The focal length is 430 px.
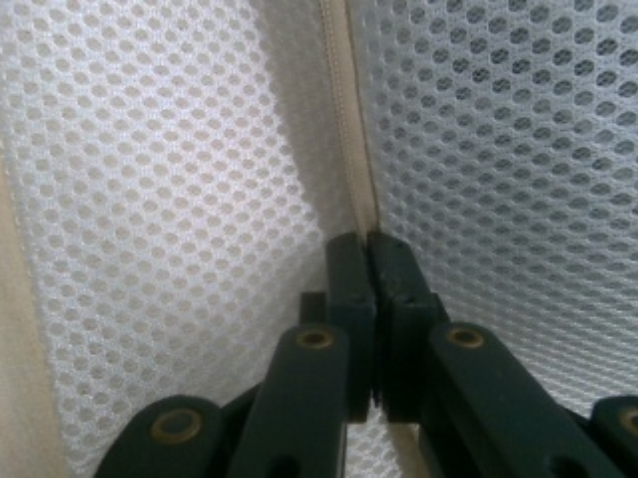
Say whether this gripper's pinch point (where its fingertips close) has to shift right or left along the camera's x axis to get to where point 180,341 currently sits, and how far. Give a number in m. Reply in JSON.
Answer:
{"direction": "left", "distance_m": 0.039}

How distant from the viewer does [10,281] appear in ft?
0.26

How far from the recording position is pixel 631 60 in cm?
8.1

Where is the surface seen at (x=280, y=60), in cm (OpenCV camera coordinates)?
(-0.8, -3.6, 8.8)

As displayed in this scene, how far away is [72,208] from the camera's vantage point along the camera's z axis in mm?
80

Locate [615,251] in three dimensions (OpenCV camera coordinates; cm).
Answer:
(6.5, 0.3, 9.4)

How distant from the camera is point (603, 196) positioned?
9.0 centimetres

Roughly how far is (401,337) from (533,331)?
0.172 feet

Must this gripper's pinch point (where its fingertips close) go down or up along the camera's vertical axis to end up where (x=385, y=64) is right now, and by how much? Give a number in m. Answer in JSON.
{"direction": "up", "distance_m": 0.042}

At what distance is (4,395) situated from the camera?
0.269ft

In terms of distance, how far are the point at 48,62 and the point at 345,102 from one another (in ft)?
0.18

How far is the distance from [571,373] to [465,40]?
9.1cm

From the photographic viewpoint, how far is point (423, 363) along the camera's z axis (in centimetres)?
7.3

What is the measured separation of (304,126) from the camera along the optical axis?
92 millimetres

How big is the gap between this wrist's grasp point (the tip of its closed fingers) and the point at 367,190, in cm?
2.3

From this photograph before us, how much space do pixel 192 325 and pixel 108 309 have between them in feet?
0.05

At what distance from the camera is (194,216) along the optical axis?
0.09 metres

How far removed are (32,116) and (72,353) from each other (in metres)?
0.04

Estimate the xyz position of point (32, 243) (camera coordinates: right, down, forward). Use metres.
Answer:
(-0.053, 0.001, 0.080)

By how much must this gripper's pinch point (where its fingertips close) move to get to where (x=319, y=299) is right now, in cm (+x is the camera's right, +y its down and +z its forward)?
(-0.9, 0.6, -2.6)

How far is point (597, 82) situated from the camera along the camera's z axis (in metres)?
0.08
